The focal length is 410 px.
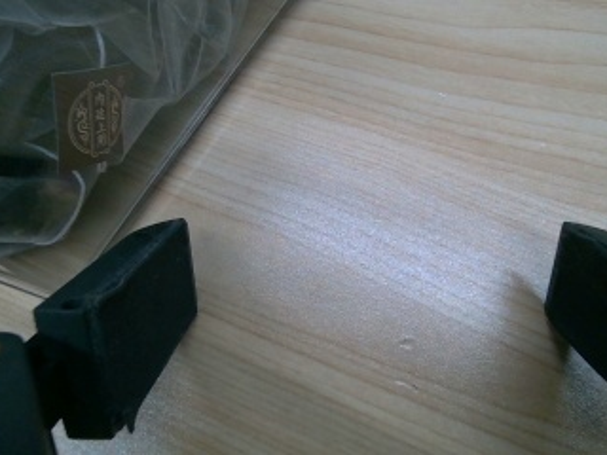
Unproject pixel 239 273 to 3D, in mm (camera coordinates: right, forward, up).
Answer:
(-16, 104, -12)

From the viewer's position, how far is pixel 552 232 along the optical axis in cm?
10.1

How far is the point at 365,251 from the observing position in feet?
0.341

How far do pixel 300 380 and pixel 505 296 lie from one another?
52mm

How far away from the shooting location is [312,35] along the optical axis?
0.139m

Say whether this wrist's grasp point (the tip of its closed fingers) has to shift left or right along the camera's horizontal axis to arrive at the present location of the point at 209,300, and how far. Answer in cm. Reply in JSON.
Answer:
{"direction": "left", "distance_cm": 4.0}

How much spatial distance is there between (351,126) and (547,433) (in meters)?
0.091

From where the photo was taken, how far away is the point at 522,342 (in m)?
0.091

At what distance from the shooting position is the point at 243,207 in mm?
112

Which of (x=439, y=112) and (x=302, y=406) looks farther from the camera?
(x=439, y=112)

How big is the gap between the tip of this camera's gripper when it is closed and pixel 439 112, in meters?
0.048

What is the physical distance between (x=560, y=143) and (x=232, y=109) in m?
0.097

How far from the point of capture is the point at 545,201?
0.105 meters

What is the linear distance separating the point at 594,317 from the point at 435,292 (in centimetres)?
3.4

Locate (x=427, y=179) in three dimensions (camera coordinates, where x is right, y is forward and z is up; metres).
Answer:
(0.034, 0.111, 0.013)

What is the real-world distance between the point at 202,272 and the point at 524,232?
8.3 cm

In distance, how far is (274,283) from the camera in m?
0.102

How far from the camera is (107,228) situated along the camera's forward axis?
11.3 cm

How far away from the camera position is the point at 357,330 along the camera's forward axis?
0.095 metres

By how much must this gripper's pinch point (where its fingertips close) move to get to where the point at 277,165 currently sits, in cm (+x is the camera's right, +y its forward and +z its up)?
(-2.5, 0.6, 2.4)

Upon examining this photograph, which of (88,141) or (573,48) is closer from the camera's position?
(88,141)

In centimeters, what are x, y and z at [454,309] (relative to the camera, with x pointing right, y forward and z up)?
(3.6, 9.5, -2.0)

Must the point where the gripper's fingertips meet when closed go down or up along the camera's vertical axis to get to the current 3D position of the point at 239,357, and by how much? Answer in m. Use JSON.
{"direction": "down", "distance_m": 0.023}

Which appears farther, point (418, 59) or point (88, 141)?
point (418, 59)

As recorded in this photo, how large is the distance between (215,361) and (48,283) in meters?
0.048
